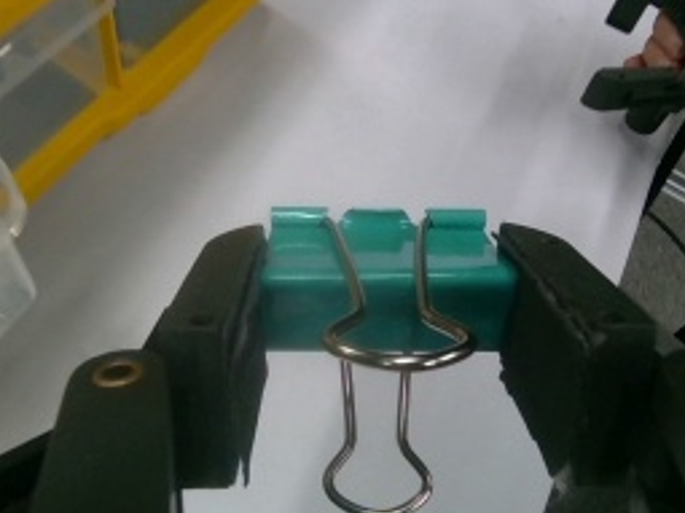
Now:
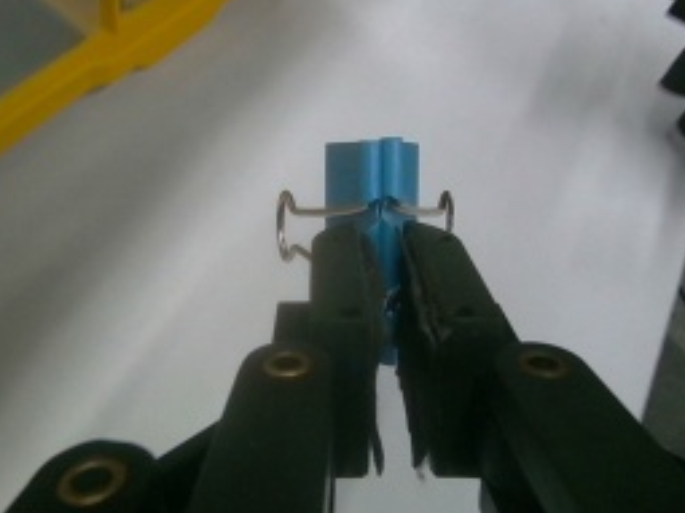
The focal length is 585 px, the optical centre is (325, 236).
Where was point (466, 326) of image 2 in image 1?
on the gripper
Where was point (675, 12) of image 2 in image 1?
[611, 21]
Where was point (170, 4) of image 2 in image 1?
[164, 55]
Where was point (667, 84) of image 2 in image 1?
[585, 102]
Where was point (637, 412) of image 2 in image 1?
hidden
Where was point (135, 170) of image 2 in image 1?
[146, 202]
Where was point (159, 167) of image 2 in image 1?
[166, 198]
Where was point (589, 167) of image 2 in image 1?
[544, 164]
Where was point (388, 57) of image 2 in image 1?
[359, 79]
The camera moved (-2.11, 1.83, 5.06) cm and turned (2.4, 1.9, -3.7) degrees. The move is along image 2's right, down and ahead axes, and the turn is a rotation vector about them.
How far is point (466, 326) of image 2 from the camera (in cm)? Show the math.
Match in image 1: it moves with the camera, so can't triangulate
Depth ≈ 7.9 cm
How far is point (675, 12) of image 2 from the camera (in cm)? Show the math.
Match in image 1: (611, 21)
Lens distortion: small
Without the rotation = (611, 21) rotated by (-2.4, -1.9, 3.7) degrees = (596, 69)
Parallax in x = 596 − 675 = -79 px
Pixels from centre = 596 − 325 = 271 px
Depth = (focal length × move right − pixels from centre × move ahead) / parallax = (585 × (-2.11) − 271 × 5.06) / (-79) = (-1234.35 − 1371.26) / (-79) = -2605.61 / (-79) = 33.0 cm
